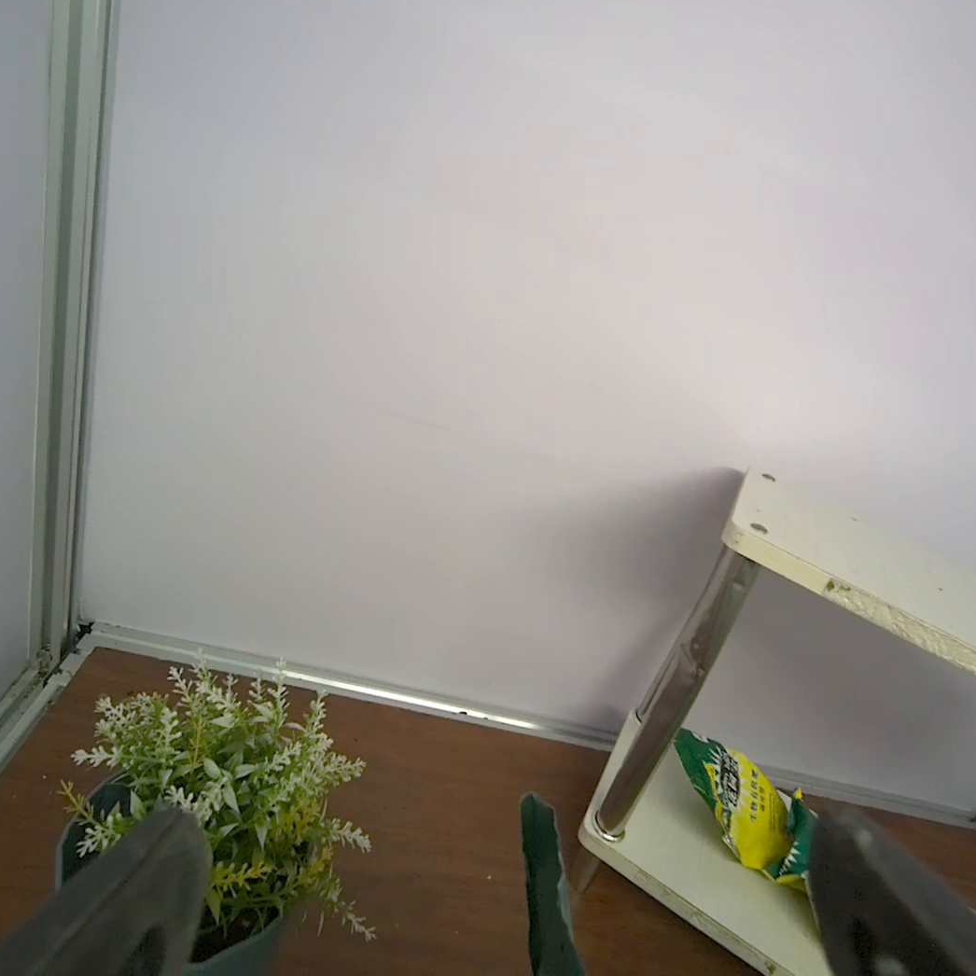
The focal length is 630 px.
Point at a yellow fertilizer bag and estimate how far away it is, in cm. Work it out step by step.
Position in the image: (745, 794)
Edges: (723, 841), (764, 774)
Span in pixels = sqrt((764 - 723)^2 + (841 - 774)^2) = 79 px
Actual span: about 6.6 cm
Distance from the camera = focal length * actual span / span in pixels = 630 * 6.6 / 79 = 52.6 cm
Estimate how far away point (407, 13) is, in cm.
46.4
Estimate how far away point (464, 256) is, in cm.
52.9
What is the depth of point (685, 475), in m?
0.614
